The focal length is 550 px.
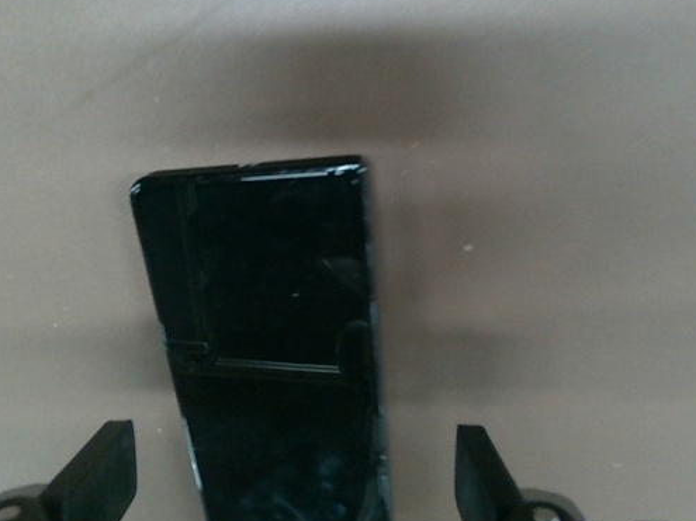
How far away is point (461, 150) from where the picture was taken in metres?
0.159

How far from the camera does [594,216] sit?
0.165 meters

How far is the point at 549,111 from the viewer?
0.153m

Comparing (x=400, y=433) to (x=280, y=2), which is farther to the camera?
(x=400, y=433)

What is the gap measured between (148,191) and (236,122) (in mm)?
33

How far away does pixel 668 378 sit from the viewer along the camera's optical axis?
0.187 meters

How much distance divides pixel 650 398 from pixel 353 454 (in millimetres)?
105

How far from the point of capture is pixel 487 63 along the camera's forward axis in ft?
0.488

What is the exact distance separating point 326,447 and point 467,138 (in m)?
0.116

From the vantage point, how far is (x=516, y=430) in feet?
0.656

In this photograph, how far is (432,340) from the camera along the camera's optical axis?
0.186m

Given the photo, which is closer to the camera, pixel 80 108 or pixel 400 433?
pixel 80 108

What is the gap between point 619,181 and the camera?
0.527 ft

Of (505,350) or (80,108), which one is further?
(505,350)

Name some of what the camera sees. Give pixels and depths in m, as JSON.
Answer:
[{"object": "phone", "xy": [270, 365], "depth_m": 0.181}]

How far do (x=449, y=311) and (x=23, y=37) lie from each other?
6.03 inches

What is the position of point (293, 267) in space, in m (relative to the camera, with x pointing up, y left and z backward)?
(-0.002, 0.017, -0.166)

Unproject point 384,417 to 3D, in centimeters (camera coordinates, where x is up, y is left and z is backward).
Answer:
(-5.4, -1.2, -18.8)
